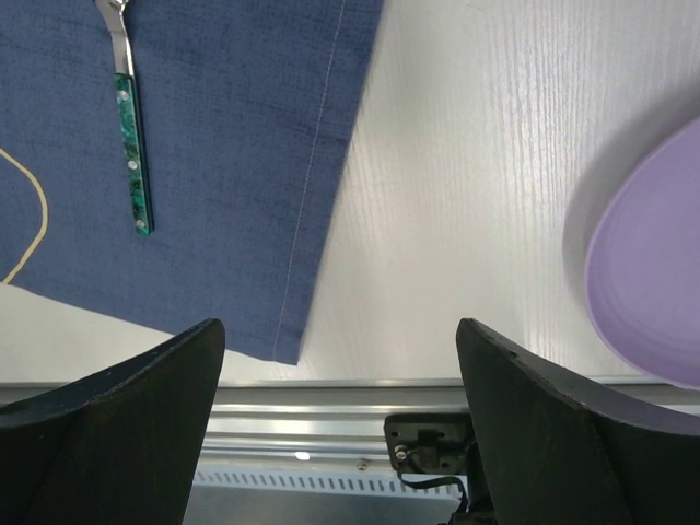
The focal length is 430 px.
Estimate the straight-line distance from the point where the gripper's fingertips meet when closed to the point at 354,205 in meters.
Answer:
0.149

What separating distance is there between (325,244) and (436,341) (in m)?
0.116

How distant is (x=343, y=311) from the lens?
0.332 meters

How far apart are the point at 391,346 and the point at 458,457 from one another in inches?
5.00

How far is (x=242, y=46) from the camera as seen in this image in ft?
0.804

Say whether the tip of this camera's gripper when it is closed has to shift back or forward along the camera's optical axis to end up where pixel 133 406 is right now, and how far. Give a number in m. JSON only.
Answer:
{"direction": "back", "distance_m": 0.064}

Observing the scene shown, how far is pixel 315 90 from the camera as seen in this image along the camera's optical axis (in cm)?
25.0

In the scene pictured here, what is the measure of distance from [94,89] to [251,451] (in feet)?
1.158

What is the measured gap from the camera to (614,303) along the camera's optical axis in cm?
27.8

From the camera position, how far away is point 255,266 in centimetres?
32.2

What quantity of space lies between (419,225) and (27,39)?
27.4 centimetres

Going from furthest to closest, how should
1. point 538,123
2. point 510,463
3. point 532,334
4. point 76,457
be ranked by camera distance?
1. point 532,334
2. point 538,123
3. point 510,463
4. point 76,457

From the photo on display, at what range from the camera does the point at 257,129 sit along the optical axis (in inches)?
10.57

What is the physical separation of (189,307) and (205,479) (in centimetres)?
24.7

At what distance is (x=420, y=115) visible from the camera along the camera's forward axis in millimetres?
250

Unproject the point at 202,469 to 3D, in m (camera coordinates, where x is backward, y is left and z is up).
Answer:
(-0.474, 0.164, -0.227)

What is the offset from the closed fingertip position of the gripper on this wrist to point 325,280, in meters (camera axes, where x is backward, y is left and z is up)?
(-0.172, 0.015, 0.009)

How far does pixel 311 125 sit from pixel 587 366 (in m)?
0.266

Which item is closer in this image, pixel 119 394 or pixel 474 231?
pixel 119 394

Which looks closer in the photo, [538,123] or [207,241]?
[538,123]

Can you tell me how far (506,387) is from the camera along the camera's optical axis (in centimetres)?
10.3

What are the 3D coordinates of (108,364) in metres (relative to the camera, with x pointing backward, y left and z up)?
(-0.419, 0.238, -0.097)

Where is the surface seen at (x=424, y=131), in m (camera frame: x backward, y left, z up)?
(-0.254, -0.045, 0.080)

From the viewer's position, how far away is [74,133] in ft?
0.961

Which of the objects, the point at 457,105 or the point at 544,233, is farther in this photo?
the point at 544,233

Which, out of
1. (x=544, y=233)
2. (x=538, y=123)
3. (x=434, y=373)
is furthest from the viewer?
(x=434, y=373)

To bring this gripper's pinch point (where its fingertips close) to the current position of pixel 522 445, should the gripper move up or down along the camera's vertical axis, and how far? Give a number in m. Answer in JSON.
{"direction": "down", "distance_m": 0.020}
